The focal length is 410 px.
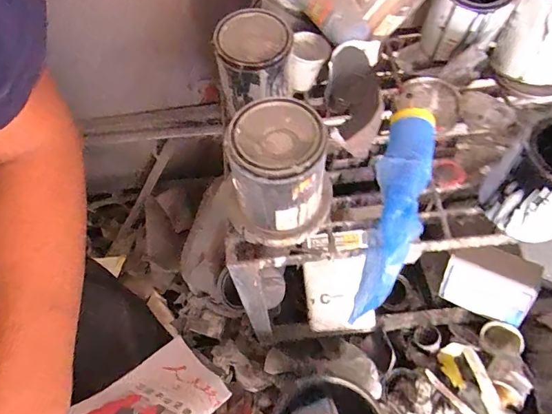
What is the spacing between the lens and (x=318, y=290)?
41.24 inches

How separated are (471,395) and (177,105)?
3.149 feet

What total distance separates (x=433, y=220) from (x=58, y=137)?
0.469m

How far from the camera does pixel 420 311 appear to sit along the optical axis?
3.727 feet

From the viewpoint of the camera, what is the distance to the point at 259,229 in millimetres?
522

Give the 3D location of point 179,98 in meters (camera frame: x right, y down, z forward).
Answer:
(-0.217, -0.243, 0.907)

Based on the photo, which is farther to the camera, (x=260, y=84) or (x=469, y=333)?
(x=469, y=333)

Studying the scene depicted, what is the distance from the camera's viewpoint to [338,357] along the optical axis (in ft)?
3.560

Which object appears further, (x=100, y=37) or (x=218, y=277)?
(x=218, y=277)

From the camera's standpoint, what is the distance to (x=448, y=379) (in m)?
1.048

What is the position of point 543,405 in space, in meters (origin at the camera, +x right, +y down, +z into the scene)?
(0.600, 0.445, 0.962)

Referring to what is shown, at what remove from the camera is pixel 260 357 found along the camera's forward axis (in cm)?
113.9

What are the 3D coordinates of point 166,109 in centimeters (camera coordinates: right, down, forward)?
(-25.0, -22.1, 91.8)

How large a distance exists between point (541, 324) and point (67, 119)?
122.0 centimetres

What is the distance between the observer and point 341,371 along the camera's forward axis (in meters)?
1.025

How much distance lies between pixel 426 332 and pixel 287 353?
14.55 inches

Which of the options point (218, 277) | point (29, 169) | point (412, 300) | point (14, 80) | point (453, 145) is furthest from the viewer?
point (412, 300)

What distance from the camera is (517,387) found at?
98.3 centimetres

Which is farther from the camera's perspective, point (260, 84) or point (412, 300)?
point (412, 300)

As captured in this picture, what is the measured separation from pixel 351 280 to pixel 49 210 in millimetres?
821

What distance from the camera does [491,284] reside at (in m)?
1.017

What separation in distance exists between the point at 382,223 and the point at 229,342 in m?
0.789

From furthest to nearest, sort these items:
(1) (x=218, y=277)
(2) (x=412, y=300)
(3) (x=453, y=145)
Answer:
(2) (x=412, y=300) → (1) (x=218, y=277) → (3) (x=453, y=145)
